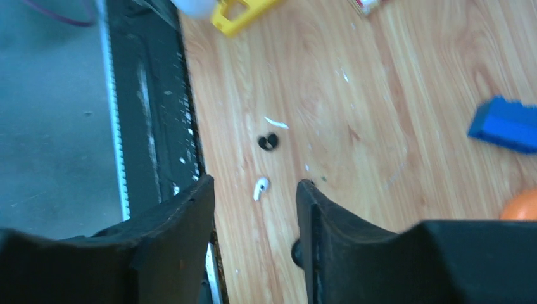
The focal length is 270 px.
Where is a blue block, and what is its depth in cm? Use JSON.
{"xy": [504, 123], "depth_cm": 27.8}
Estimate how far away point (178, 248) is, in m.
0.085
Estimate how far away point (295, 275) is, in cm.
33.9
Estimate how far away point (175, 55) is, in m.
0.407
